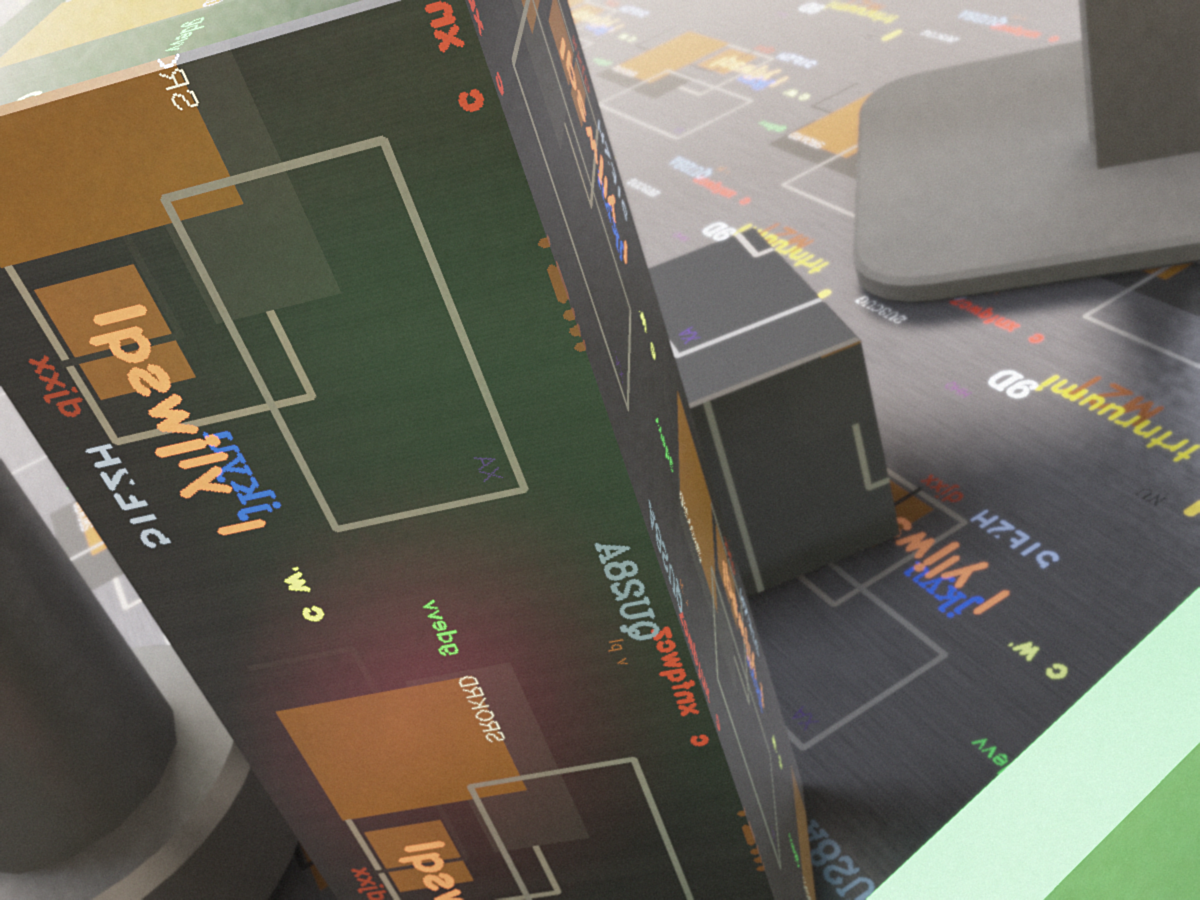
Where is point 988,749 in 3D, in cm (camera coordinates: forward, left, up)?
(28.7, -8.4, -6.5)

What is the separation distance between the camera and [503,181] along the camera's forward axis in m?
0.138

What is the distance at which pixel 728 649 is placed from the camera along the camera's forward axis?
0.217 metres

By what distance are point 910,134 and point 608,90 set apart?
20.5 cm

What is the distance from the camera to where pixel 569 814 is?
19.8 centimetres

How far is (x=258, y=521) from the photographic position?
16.6 cm

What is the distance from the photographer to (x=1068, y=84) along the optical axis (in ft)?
1.664

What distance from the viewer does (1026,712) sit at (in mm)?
292

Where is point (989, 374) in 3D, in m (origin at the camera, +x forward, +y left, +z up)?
(0.393, -0.115, 0.022)

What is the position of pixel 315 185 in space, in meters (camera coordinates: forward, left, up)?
(0.139, 0.030, 0.028)

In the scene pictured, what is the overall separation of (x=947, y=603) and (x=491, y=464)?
0.195 meters

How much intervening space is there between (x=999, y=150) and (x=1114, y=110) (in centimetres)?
5.0

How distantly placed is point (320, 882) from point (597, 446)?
0.195 meters

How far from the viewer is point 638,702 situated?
0.183 meters

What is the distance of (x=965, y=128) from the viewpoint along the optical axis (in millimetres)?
502

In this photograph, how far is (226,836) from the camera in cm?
29.3

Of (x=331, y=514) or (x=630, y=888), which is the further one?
(x=630, y=888)

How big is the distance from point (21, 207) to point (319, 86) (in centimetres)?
3.6

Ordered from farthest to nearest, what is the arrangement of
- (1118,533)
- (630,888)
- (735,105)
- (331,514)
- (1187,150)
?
(735,105) > (1187,150) > (1118,533) > (630,888) > (331,514)

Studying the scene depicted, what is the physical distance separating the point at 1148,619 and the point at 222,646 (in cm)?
21.6

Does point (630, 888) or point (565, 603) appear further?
point (630, 888)

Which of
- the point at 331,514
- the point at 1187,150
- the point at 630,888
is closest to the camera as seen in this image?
the point at 331,514

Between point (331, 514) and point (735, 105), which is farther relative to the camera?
point (735, 105)
